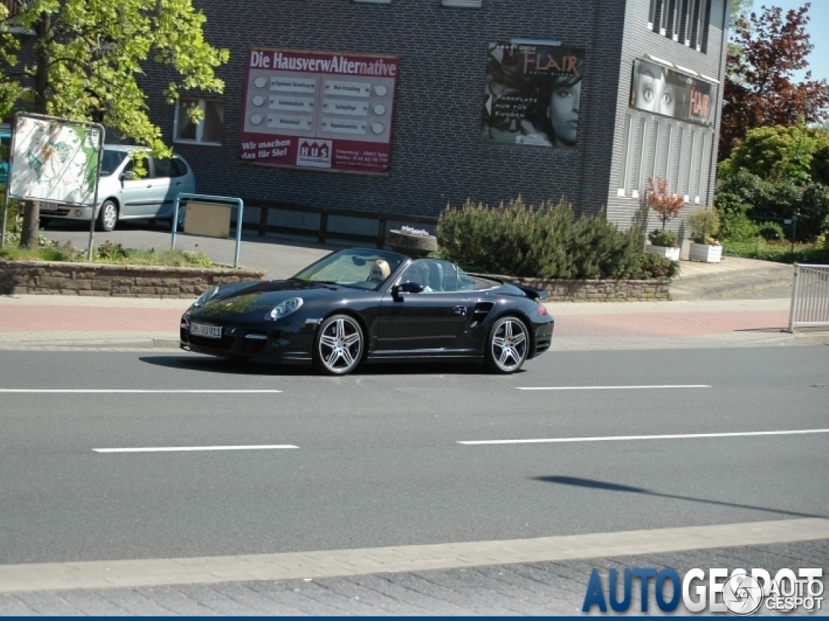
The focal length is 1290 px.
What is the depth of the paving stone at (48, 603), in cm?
550.0
